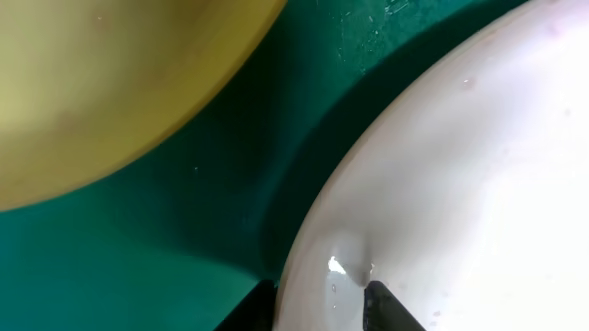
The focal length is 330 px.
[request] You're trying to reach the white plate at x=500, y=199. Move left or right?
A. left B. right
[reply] B
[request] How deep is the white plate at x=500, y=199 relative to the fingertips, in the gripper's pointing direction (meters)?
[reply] 0.010 m.
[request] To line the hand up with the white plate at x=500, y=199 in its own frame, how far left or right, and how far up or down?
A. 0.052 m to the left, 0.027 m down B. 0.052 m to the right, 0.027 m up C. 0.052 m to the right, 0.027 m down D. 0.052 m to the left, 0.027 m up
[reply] B
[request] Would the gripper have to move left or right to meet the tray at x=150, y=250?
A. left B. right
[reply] A
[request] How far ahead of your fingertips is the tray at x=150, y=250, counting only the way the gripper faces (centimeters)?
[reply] 0.5 cm.
